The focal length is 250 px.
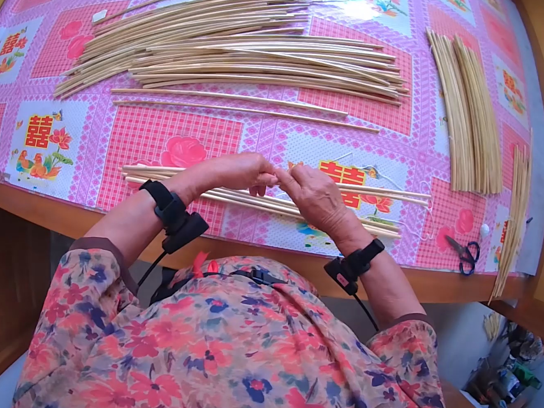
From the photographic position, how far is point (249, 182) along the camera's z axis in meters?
0.373

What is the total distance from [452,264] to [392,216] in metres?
0.280

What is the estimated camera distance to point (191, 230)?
0.338 m

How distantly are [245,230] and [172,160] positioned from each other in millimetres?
206

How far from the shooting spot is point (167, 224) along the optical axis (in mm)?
307

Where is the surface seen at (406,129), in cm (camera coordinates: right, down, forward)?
(32.7, -17.9, 53.2)

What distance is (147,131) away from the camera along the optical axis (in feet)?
1.542

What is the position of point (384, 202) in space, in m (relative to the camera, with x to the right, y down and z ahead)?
(0.255, -0.003, 0.535)

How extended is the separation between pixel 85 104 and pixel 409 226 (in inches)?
32.85

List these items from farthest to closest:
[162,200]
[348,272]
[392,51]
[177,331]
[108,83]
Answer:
1. [392,51]
2. [108,83]
3. [348,272]
4. [162,200]
5. [177,331]

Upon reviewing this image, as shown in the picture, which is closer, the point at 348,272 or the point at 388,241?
the point at 348,272

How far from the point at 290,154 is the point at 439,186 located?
16.17 inches

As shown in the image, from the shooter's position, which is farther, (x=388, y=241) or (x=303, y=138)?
(x=388, y=241)

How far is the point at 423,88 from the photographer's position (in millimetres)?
538

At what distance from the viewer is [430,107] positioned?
54.2 cm

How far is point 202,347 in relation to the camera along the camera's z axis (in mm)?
168

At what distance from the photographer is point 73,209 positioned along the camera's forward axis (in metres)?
0.454

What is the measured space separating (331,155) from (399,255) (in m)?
0.299

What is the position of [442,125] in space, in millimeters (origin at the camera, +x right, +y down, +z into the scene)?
(466, -211, 551)

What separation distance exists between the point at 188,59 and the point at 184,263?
441 millimetres

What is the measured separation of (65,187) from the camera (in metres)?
0.451

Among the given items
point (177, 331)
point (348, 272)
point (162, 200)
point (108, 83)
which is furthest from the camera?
point (108, 83)

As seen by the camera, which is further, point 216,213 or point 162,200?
point 216,213
